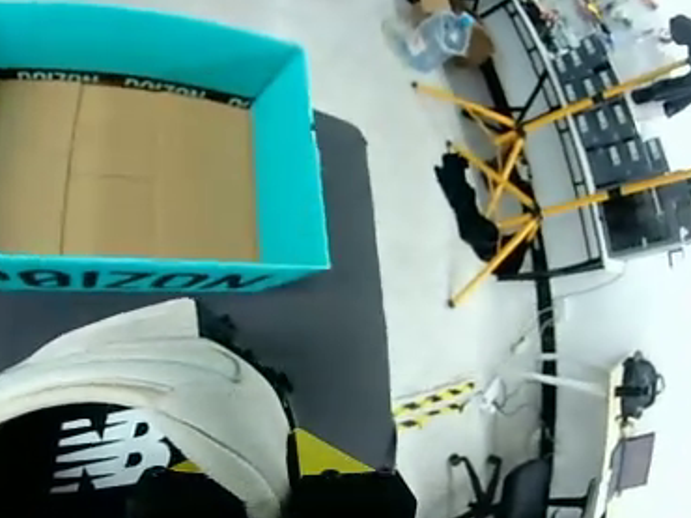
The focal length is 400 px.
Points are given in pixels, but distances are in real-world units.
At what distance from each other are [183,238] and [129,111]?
0.193 m

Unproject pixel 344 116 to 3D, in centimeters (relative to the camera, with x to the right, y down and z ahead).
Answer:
(1.3, -67.8, 181.7)

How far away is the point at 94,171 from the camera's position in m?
0.403

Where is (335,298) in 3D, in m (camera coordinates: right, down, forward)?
(-0.015, 0.059, 0.594)

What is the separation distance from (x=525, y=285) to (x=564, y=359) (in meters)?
0.629

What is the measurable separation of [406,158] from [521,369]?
1579 millimetres

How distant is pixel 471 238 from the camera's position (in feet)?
7.176

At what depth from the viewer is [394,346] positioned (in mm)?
1727

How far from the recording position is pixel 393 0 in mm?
2411

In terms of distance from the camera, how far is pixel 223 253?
1.598ft

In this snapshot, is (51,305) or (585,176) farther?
(585,176)

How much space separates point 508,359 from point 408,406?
991mm

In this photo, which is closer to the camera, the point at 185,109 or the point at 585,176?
the point at 185,109

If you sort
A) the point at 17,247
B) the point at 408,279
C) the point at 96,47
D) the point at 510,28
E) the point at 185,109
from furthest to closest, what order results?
1. the point at 510,28
2. the point at 408,279
3. the point at 185,109
4. the point at 96,47
5. the point at 17,247

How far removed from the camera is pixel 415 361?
1796mm

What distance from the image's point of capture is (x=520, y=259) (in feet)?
8.195

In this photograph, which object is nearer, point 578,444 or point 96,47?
point 96,47

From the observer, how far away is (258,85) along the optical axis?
20.06 inches

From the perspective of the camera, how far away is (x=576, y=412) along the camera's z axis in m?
2.386

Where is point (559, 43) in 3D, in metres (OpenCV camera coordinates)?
(1.414, -1.358, 1.977)

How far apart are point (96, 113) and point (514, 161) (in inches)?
87.16

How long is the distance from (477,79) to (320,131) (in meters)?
2.806

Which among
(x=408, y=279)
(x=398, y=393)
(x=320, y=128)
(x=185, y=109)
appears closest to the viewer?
(x=185, y=109)
